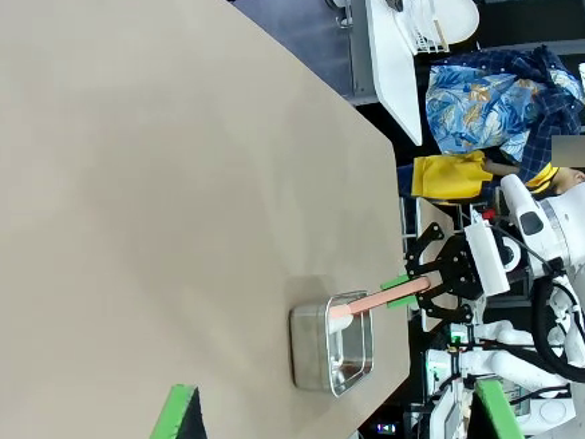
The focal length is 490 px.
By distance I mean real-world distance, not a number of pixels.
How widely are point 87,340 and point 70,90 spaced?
17.7 centimetres

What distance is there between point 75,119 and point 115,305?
13.8cm

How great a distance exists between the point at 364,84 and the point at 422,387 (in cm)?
136.5

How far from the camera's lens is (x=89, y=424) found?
0.977ft

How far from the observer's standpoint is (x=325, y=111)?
0.78 metres

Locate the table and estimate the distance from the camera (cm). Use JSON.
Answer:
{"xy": [79, 200], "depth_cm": 32.2}

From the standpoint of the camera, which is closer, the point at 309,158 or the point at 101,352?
the point at 101,352

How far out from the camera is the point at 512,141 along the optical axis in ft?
5.67

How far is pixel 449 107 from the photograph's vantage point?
1823 millimetres

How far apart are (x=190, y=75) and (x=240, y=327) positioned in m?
0.26

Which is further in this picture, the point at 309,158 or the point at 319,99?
the point at 319,99

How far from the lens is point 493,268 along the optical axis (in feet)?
1.50

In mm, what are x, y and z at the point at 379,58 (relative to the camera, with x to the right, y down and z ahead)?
(226, -435, 1242)

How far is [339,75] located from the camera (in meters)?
3.09

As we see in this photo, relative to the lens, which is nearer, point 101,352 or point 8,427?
point 8,427

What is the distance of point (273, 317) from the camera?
0.56 m

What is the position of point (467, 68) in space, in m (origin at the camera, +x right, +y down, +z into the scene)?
(0.648, -0.578, 1.693)

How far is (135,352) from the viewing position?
0.35 m
